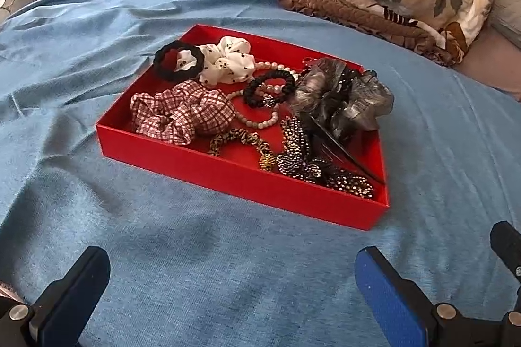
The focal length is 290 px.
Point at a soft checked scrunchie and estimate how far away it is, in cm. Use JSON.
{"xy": [173, 115], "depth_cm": 23.7}
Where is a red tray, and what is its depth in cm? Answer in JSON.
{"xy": [236, 174], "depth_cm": 21.0}
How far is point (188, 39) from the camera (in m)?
0.354
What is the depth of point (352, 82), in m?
0.264
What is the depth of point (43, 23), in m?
0.428
